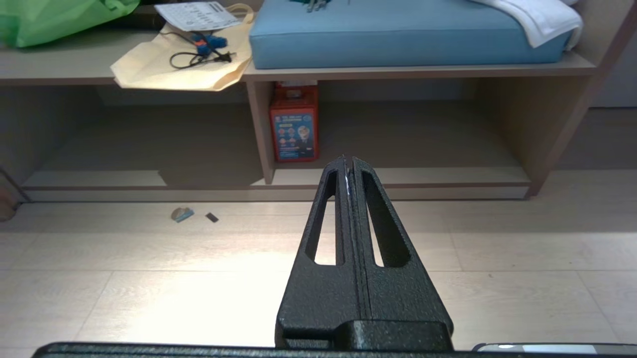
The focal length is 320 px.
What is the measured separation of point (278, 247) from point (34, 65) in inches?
30.34

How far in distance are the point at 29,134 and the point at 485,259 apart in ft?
4.649

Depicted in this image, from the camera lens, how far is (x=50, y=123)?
42.98 inches

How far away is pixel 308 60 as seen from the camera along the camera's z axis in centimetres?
73.9

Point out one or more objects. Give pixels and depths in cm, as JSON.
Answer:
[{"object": "shoe shelf", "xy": [422, 176], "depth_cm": 98.6}]

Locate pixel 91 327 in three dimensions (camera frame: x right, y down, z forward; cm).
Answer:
(-53.2, 33.8, 73.9)

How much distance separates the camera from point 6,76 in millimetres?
762

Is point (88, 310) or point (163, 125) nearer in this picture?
point (88, 310)

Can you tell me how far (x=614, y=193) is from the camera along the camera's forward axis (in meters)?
1.010

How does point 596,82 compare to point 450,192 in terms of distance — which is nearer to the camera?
point 596,82

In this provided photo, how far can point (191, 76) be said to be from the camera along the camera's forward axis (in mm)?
717

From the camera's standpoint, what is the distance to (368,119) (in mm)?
1200

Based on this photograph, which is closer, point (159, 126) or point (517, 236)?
point (517, 236)

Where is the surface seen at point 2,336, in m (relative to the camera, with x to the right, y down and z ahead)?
(-0.722, 0.352, 0.728)

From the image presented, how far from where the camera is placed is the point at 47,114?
3.554 feet

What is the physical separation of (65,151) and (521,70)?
1394mm

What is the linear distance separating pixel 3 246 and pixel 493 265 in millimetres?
1352

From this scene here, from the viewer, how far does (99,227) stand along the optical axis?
0.952 meters
